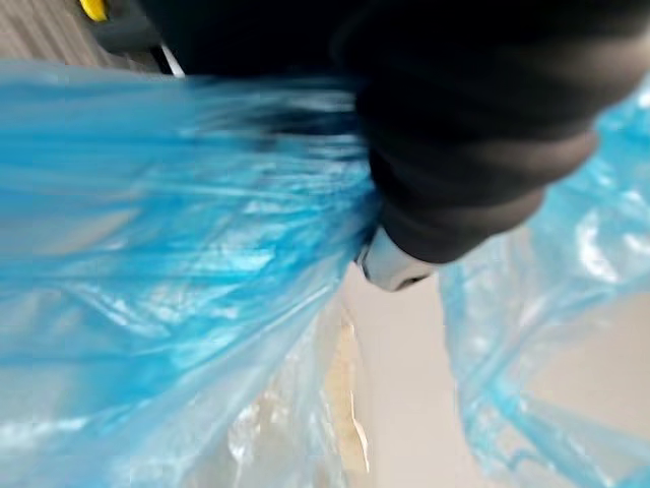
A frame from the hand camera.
- Is the spot at x=68, y=16 more remote from the camera than the spot at x=466, y=226?
- yep
- Is the spot at x=447, y=78 more remote from the camera than the spot at x=103, y=445?
- nope
- Is the spot at x=69, y=40 more remote from the camera than the spot at x=334, y=47?
- yep
- Depth reading at the spot at x=92, y=471 in millimeters?
- 118 millimetres
- need distance the spot at x=103, y=445 to the spot at x=334, y=47
Measure in millimeters.
- 164 millimetres
